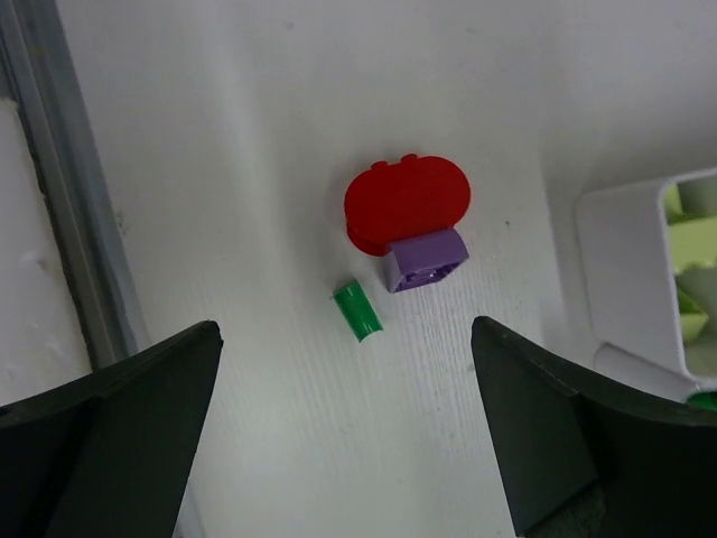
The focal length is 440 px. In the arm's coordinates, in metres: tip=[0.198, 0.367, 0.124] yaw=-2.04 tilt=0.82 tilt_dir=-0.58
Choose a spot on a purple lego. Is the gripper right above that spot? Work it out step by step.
Purple lego: pixel (421, 260)
Where the gripper would land: (331, 295)
Error right in the picture ≈ 0.039 m
Error up in the picture ≈ 0.021 m
Picture right, in the arm's axes = (cos(yaw), sin(yaw)) = (cos(-2.04), sin(-2.04)) = (-0.452, -0.892)
Picture up, in the arm's axes = (-sin(yaw), cos(yaw)) = (0.892, -0.452)
Move = error right × picture right + error up × picture up = 0.039 × (-0.452, -0.892) + 0.021 × (0.892, -0.452) = (0.001, -0.044) m
New position = tip + move = (0.198, 0.367) + (0.001, -0.044) = (0.199, 0.323) m
Distance to move = √(0.001² + (-0.044)²) = 0.044 m
Lined up (within 0.02 m)? 0.044 ≥ 0.02, so no
